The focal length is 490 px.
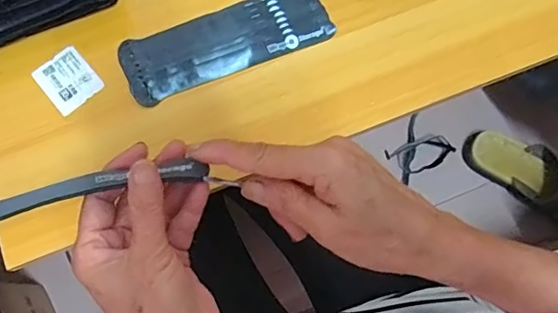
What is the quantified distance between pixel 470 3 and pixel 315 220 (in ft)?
1.125

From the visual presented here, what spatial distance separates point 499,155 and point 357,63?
587 mm

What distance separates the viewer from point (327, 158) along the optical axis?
0.267m

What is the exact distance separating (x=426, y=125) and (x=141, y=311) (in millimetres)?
844

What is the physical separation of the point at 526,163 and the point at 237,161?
827 mm

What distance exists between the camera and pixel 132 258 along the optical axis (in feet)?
0.839

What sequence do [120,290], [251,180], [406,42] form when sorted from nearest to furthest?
[120,290], [251,180], [406,42]

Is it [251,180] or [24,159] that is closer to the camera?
[251,180]

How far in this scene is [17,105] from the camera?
44.4 centimetres

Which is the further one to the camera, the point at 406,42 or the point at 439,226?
the point at 406,42

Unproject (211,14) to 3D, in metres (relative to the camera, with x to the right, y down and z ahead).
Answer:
(-0.066, -0.138, 0.472)

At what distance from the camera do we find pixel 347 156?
0.885ft

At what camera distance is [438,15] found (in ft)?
1.642

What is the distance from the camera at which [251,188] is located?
287mm

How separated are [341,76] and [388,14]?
8.3 centimetres

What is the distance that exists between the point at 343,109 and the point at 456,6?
0.506 feet

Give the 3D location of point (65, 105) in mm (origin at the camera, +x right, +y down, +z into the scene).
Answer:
(-203, -49, 447)

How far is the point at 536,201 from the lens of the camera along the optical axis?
37.57 inches

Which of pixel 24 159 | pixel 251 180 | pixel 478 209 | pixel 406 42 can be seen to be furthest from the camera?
pixel 478 209

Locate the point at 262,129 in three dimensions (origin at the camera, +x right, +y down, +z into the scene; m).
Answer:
(-0.017, -0.025, 0.463)

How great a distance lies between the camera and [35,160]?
0.431 meters

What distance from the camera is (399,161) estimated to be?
0.973 metres

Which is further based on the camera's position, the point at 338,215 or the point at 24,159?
the point at 24,159
